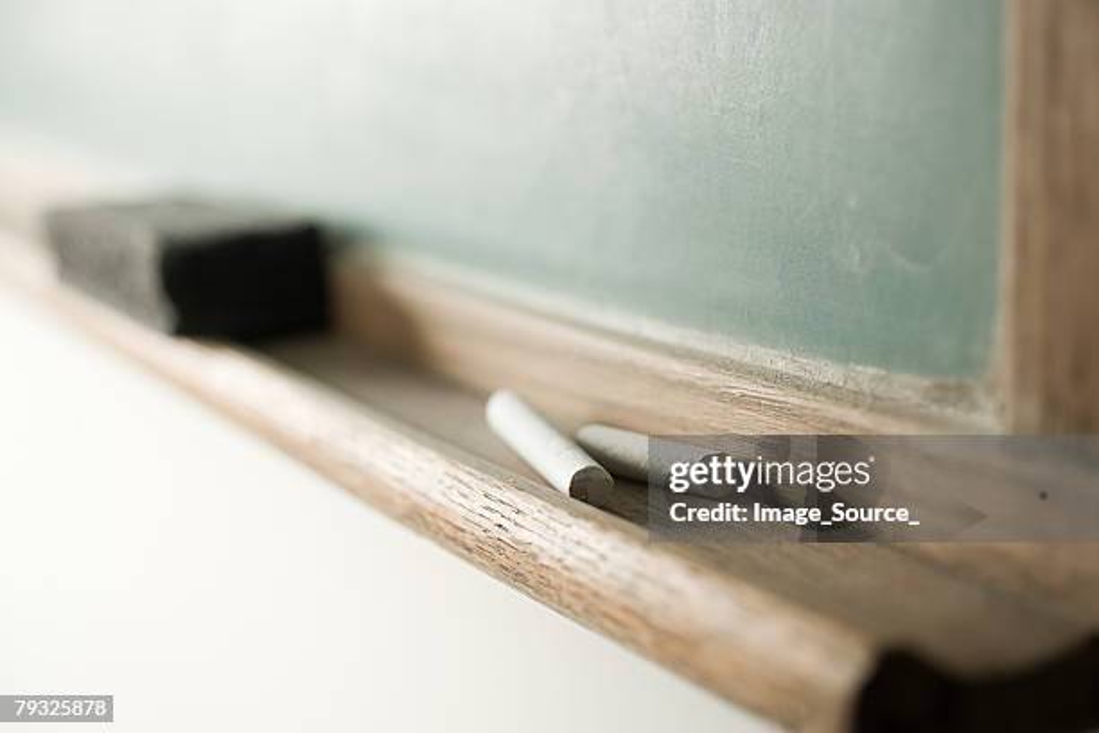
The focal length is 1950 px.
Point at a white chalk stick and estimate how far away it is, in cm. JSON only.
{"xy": [546, 450], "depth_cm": 45.3}
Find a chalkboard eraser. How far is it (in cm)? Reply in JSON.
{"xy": [196, 266], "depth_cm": 57.0}
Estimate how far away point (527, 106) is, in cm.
48.7
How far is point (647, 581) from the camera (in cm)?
39.1
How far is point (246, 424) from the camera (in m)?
0.531
